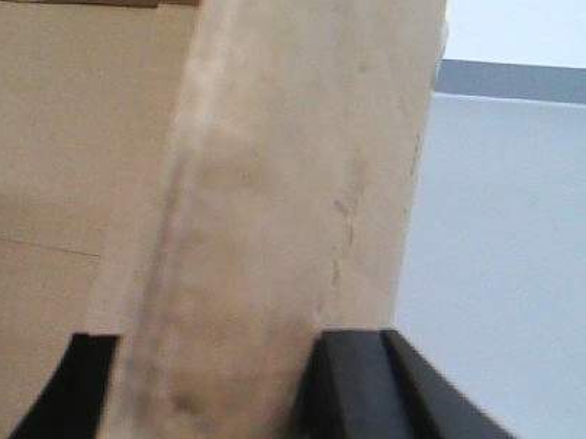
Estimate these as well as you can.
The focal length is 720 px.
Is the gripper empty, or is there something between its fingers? There is an object between the gripper's fingers.
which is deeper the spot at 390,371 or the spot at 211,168 spot at 390,371
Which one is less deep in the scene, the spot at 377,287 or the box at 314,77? box at 314,77
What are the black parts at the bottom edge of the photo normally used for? gripping and picking up objects
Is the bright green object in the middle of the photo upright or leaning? The object in the middle is not green; it is tan, and it leans slightly to the right.
